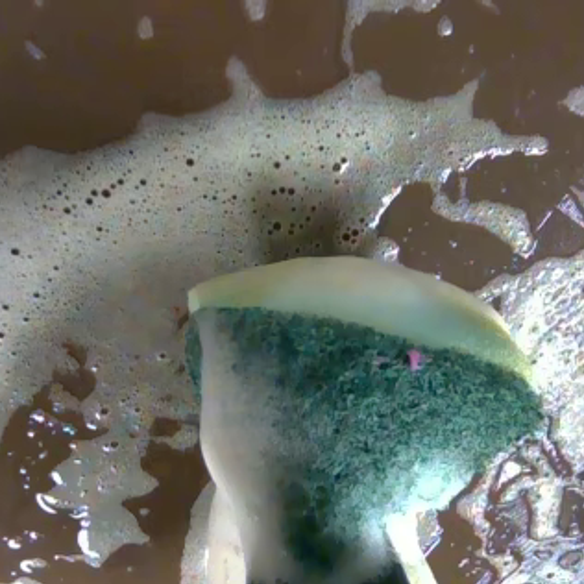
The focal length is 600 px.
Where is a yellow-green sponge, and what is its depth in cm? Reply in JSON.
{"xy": [361, 416], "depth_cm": 8.0}
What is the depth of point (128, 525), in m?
0.127
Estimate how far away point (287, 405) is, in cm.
8.0
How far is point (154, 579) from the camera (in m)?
0.135
